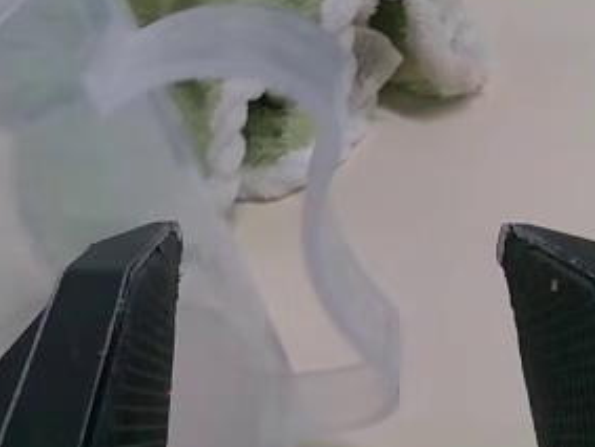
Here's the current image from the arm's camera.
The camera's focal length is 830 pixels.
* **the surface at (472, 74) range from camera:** 231 millimeters.
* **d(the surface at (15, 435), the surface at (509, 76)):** 215 millimeters.
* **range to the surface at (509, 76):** 250 millimeters.
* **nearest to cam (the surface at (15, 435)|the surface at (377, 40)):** The surface at (15, 435).
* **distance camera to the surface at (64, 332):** 70 millimeters.
